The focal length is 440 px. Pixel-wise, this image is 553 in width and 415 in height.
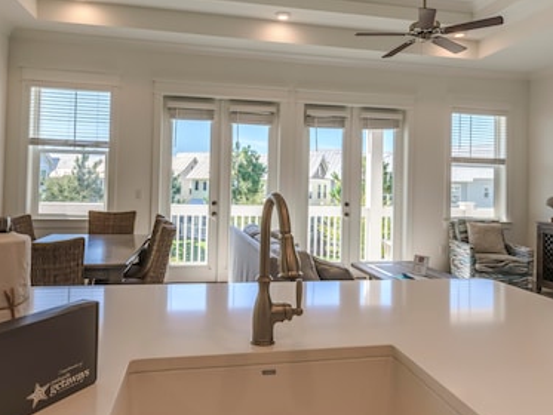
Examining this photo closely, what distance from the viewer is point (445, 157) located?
232 inches

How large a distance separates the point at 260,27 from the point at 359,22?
107cm

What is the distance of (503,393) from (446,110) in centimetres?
560

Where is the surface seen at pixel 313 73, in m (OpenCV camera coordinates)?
(0.46, -1.68, 5.45)

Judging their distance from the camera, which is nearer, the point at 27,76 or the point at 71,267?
the point at 71,267

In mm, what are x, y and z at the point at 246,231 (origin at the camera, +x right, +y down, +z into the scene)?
(-279, 222, 4180)

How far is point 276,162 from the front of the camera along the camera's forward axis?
5.44 meters

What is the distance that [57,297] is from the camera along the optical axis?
133 centimetres

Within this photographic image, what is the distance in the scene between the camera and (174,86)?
5056 mm

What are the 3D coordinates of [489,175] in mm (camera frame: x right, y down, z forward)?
(2929, -448, 6125)

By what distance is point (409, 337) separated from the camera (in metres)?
1.11

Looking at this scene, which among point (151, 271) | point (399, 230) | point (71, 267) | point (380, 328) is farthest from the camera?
point (399, 230)

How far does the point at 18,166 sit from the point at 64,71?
3.76 ft

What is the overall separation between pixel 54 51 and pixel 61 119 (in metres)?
0.74

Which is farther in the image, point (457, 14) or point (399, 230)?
point (399, 230)

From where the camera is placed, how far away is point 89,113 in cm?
493

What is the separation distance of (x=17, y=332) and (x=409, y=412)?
791 millimetres

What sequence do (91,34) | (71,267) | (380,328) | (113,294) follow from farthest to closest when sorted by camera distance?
(91,34), (71,267), (113,294), (380,328)

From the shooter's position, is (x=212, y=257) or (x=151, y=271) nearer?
(x=151, y=271)

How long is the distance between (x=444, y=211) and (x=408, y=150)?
3.08 feet

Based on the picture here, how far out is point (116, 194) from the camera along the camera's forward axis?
4990mm

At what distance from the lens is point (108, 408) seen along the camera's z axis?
2.42 ft

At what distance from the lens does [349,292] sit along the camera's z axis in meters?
1.55
